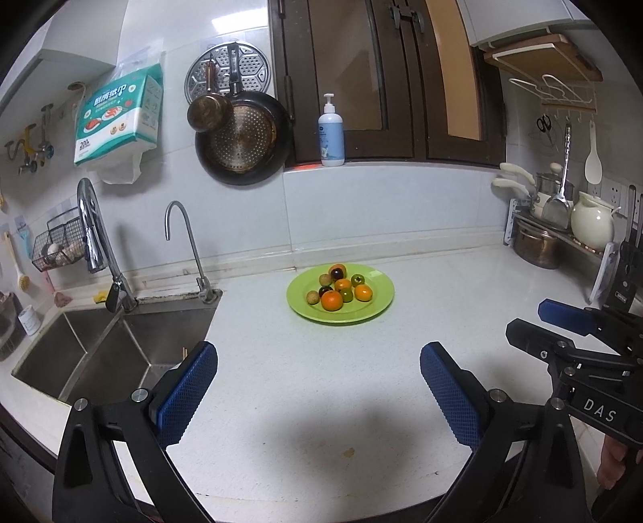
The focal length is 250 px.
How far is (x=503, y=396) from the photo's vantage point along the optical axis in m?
0.061

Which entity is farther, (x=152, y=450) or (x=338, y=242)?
(x=338, y=242)

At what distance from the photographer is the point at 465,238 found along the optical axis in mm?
655

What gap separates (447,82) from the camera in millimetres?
508

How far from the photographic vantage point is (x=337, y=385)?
0.315 metres

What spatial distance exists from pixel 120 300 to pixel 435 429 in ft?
2.353

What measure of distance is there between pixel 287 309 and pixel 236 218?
0.267 m

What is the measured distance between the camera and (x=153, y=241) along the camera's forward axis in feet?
1.877

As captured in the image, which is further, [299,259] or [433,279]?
[299,259]

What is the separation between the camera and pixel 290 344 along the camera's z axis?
1.305ft

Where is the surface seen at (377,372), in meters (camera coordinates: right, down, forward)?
(0.085, 0.142, 0.327)

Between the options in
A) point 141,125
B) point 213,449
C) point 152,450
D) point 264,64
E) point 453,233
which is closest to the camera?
point 152,450

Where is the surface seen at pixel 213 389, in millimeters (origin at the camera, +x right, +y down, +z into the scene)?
(-156, 172, 313)

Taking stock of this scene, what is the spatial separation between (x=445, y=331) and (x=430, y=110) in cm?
59.9

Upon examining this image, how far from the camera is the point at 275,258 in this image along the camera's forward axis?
2.053 ft

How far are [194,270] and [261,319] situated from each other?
0.288 m

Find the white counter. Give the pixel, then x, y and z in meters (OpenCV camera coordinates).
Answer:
(302, 382), at (-0.023, 0.154, 0.323)

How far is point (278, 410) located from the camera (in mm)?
284

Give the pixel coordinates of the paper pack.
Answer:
(119, 121)
